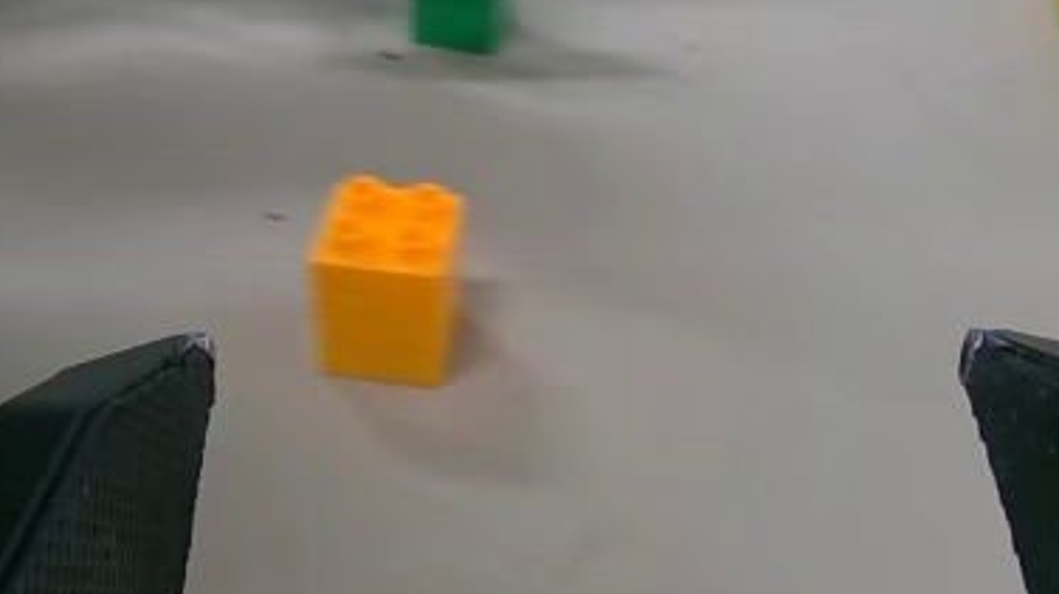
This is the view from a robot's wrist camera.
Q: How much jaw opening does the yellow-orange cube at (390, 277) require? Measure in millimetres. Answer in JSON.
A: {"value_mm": 32}
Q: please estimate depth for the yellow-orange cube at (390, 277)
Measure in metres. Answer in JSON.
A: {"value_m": 0.242}
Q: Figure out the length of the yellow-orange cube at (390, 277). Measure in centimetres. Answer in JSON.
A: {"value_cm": 4.6}
